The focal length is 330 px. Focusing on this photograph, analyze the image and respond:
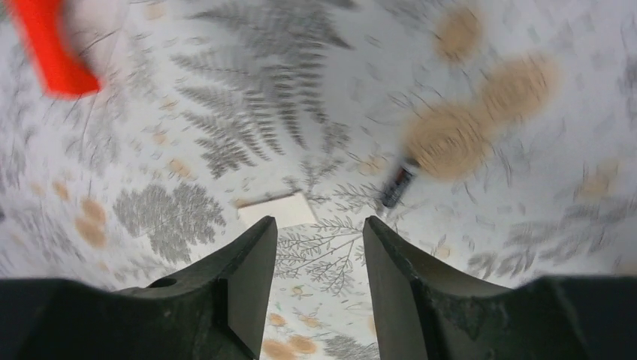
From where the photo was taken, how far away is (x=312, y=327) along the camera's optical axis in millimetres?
305

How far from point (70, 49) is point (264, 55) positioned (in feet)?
0.440

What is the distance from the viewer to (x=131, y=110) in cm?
23.8

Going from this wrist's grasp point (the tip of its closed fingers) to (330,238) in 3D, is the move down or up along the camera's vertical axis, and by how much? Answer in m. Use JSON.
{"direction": "down", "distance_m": 0.022}

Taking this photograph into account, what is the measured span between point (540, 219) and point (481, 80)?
3.52 inches

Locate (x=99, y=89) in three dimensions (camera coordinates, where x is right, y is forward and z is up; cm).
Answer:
(-16.1, 23.4, 6.8)

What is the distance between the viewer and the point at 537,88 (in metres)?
0.153

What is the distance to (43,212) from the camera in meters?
0.350

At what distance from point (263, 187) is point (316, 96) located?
3.19 inches

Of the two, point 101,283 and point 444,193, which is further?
point 101,283

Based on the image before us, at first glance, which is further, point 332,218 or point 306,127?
point 332,218

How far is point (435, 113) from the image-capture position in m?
0.174

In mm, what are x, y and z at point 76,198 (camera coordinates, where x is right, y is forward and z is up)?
(-241, 316, -14)

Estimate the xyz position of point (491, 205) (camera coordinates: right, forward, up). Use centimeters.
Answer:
(10.0, 19.0, -1.3)

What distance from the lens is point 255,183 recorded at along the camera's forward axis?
236 mm

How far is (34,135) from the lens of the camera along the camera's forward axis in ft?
0.942

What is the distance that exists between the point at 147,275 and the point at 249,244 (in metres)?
0.306

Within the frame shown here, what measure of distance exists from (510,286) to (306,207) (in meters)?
0.146

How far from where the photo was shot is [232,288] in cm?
7.8

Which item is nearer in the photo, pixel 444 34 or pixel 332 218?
pixel 444 34

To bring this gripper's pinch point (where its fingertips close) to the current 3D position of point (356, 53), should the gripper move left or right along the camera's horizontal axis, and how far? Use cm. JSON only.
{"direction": "right", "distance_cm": 1.9}

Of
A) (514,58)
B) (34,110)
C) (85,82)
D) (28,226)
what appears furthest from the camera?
(28,226)

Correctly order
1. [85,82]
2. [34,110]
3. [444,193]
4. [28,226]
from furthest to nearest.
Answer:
[28,226] → [34,110] → [85,82] → [444,193]

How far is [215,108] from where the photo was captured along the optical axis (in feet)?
0.703

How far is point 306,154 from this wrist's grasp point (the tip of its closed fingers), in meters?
0.073

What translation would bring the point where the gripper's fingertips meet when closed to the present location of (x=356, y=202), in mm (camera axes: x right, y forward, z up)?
(24, 68, 6)

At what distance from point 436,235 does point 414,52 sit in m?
0.116
